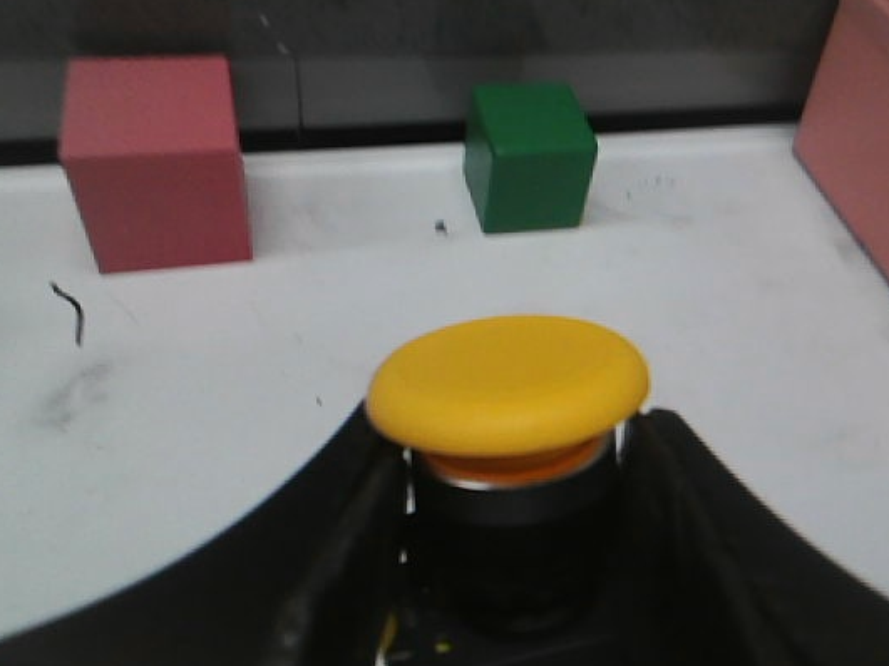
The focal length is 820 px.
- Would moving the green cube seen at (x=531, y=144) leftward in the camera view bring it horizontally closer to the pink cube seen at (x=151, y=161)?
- Yes
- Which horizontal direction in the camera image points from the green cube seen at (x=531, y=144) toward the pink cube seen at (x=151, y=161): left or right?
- Left
